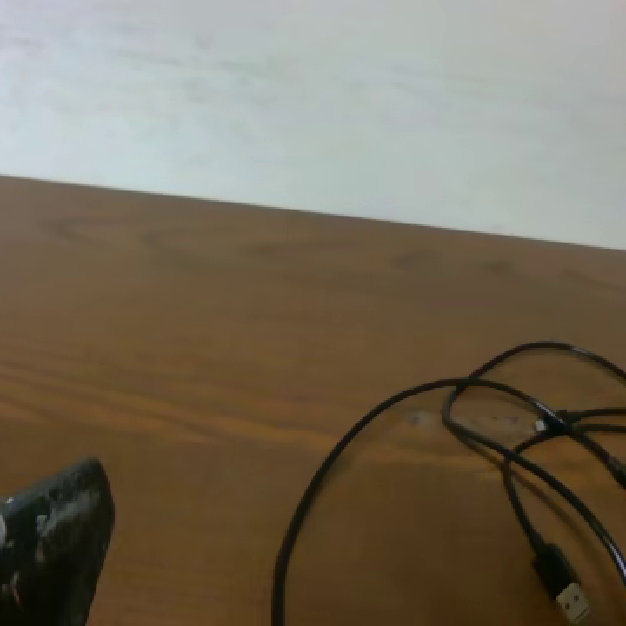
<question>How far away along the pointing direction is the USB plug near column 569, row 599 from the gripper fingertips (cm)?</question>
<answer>10.5 cm</answer>
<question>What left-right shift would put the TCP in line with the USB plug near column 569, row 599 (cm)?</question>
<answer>Right: 8.4 cm</answer>
